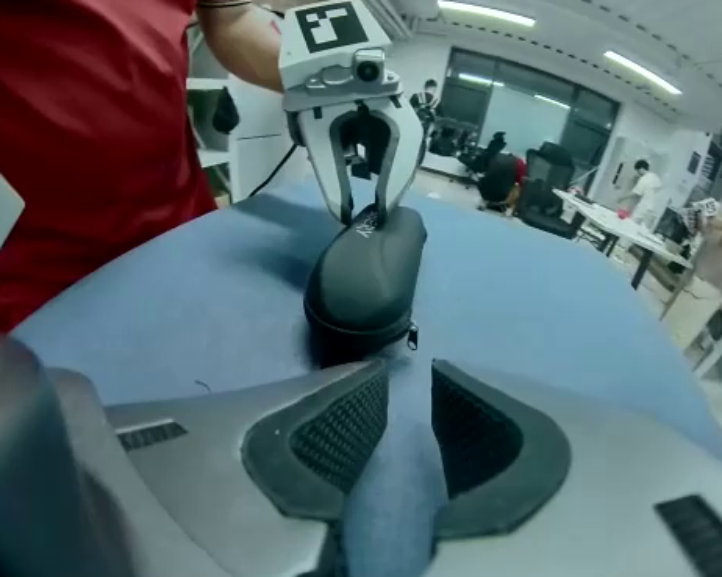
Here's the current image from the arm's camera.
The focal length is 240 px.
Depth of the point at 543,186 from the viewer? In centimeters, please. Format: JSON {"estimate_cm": 162.9}
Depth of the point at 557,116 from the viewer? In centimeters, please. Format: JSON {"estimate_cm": 276.2}
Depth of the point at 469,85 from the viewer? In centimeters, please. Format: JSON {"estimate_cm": 320.7}
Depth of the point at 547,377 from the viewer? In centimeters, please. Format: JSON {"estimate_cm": 14.8}
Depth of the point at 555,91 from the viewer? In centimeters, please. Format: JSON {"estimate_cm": 249.2}
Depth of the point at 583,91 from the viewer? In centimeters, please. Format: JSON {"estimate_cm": 218.4}
